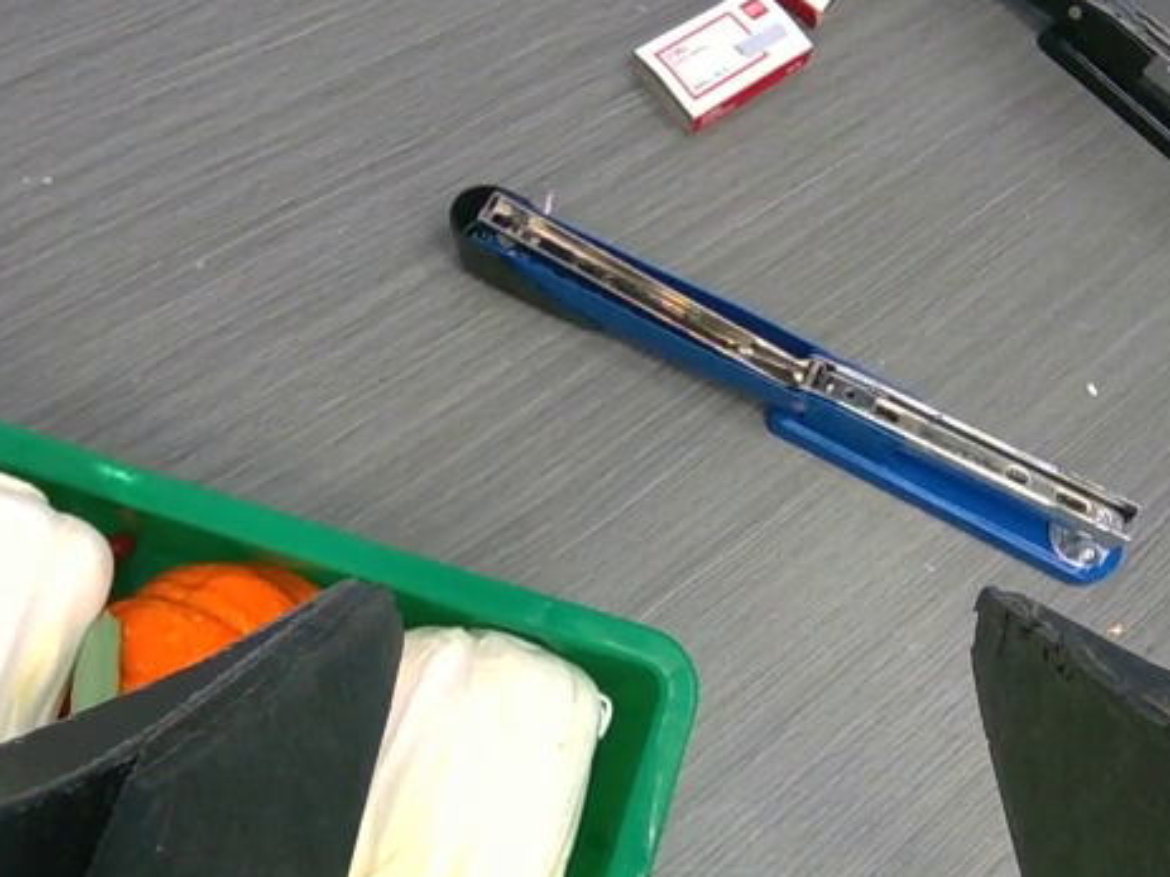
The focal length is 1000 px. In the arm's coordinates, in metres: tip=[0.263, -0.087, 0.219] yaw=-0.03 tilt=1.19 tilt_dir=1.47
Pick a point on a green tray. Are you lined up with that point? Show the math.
Green tray: pixel (178, 519)
Going straight down, the gripper lands at: (590, 699)
Gap right in the picture: about -0.115 m
Gap up in the picture: about 0.046 m
Picture right, in the arm's axes = (cos(yaw), sin(yaw)) = (cos(-0.03), sin(-0.03)) = (1.000, -0.030)
Picture up, in the arm's axes = (-sin(yaw), cos(yaw)) = (0.030, 1.000)
Move = gap right * picture right + gap up * picture up = -0.115 * (1.000, -0.030) + 0.046 * (0.030, 1.000) = (-0.114, 0.049) m
New position = tip + move = (0.263, -0.087) + (-0.114, 0.049) = (0.149, -0.038) m
Distance to move = sqrt((-0.114)^2 + 0.049^2) = 0.124 m
Lined up (within 0.02 m)? 0.124 >= 0.02, so no
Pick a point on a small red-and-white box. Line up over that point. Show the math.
Small red-and-white box: pixel (739, 49)
Going straight down, the gripper lands at: (590, 699)
Gap right in the picture: about 0.056 m
Gap up in the picture: about 0.272 m
Picture right, in the arm's axes = (cos(yaw), sin(yaw)) = (cos(-0.03), sin(-0.03)) = (1.000, -0.030)
Picture up, in the arm's axes = (-sin(yaw), cos(yaw)) = (0.030, 1.000)
Move = gap right * picture right + gap up * picture up = 0.056 * (1.000, -0.030) + 0.272 * (0.030, 1.000) = (0.064, 0.270) m
New position = tip + move = (0.263, -0.087) + (0.064, 0.270) = (0.327, 0.183) m
Distance to move = sqrt(0.064^2 + 0.270^2) = 0.277 m
Already lined up (within 0.02 m)? 0.277 >= 0.02, so no
